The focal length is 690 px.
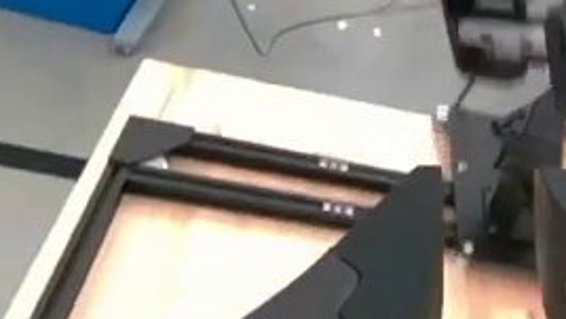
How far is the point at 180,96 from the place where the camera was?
741 mm

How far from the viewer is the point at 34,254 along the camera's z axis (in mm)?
1586

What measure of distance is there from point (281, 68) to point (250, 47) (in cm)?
13.6

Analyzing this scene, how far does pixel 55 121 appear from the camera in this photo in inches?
73.34

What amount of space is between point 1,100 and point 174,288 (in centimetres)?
146.6

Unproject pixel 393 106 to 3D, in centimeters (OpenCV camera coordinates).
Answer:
(35.1, -16.5, 213.9)

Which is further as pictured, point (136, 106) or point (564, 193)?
point (136, 106)

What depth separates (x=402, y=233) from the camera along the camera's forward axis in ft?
0.264

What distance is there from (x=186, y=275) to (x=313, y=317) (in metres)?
0.541

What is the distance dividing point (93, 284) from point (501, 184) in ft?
1.184

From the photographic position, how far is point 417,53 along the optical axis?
2.360 metres

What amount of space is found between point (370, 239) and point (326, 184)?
594 millimetres

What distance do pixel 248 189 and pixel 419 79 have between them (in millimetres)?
1709

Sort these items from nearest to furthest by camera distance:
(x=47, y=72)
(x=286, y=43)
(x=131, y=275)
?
(x=131, y=275), (x=47, y=72), (x=286, y=43)

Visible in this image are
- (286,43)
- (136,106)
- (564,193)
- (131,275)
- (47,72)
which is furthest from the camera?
(286,43)

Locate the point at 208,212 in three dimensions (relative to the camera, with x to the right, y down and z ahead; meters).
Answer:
(-0.062, 0.045, 0.642)

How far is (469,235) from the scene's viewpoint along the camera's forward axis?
0.639 m

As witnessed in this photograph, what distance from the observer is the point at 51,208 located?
5.494 ft

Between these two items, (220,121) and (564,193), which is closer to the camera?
(564,193)

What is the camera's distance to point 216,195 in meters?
0.640

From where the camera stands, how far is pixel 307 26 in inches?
93.26

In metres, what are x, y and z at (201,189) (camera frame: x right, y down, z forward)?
(-0.068, 0.025, 0.641)
